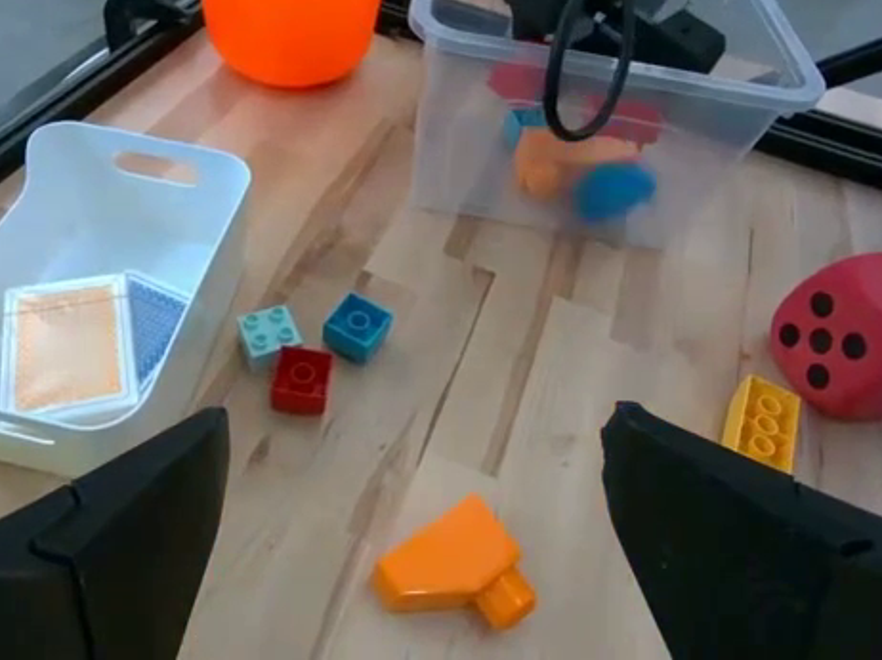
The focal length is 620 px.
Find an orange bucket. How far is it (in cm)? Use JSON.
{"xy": [289, 20], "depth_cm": 49.7}
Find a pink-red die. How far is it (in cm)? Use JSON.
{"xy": [867, 325], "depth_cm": 36.5}
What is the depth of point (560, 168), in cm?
42.9
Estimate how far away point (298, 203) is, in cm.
47.4
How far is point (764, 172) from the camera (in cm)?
56.5
